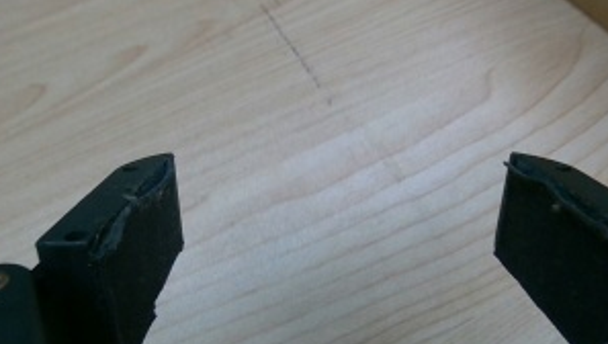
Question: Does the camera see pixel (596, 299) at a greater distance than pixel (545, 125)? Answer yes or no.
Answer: no

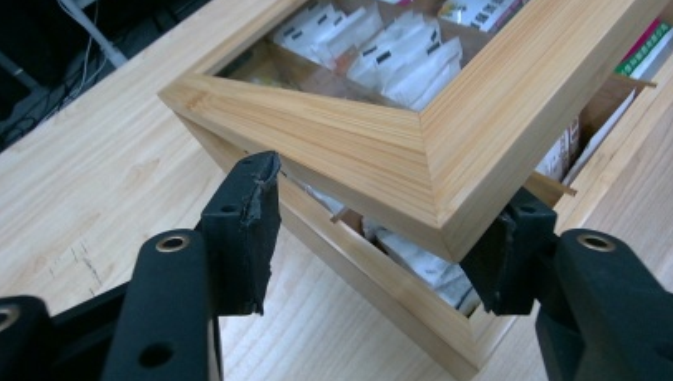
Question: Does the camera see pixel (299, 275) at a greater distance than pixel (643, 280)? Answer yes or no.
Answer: yes

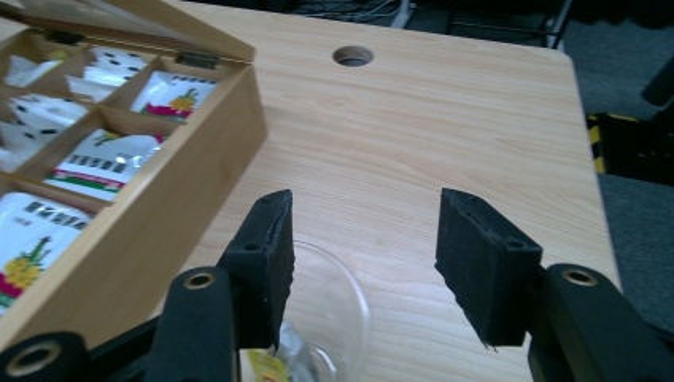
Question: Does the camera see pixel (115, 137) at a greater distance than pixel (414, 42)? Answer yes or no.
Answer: no

